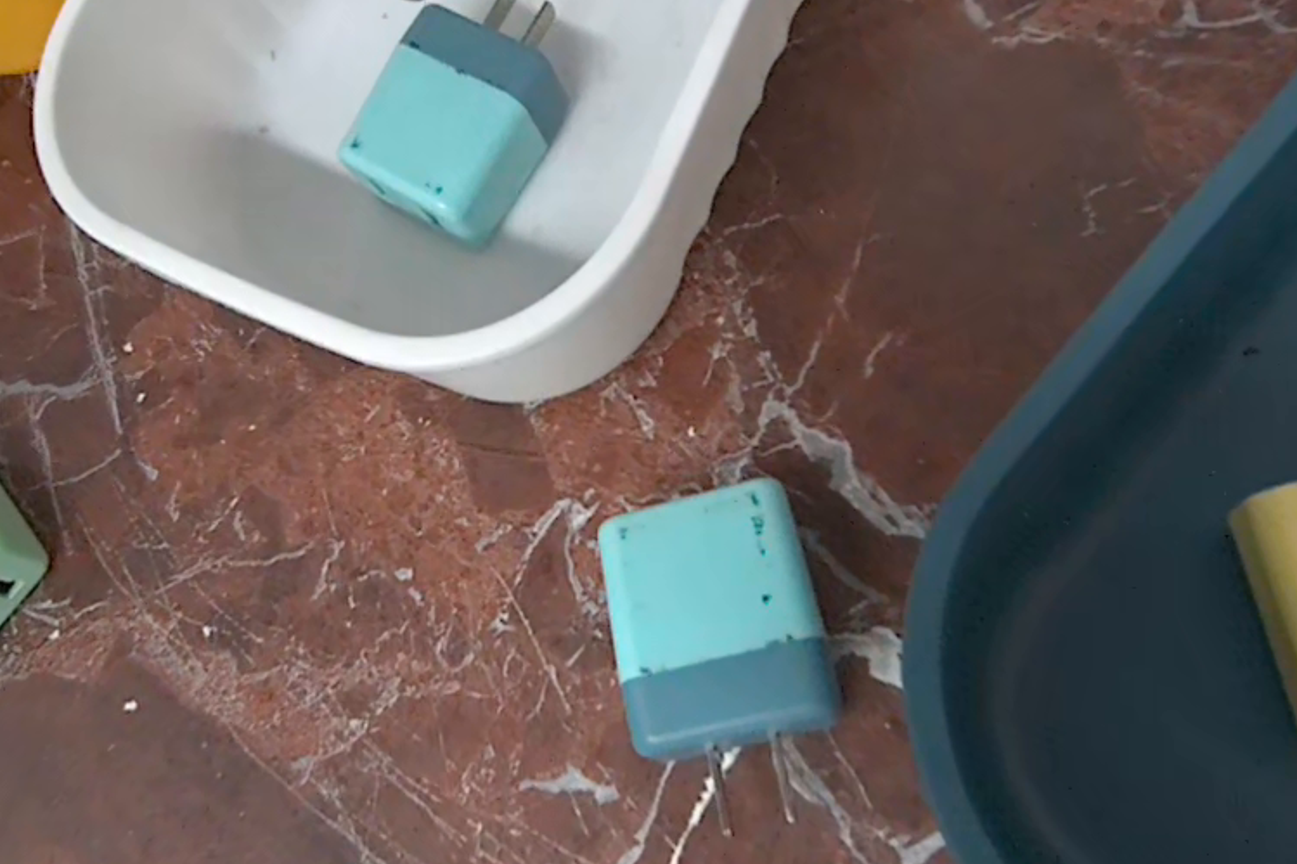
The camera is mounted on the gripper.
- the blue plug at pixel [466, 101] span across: 4.6 centimeters.
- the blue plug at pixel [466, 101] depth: 28.7 centimeters.
